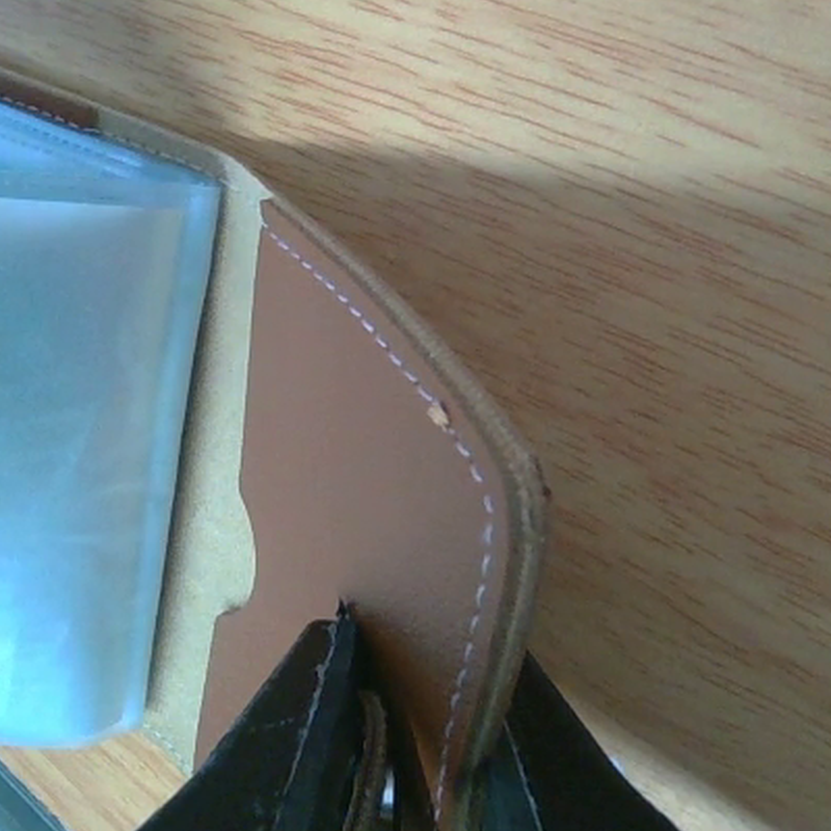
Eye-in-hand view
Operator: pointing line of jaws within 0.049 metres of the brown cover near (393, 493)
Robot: yes
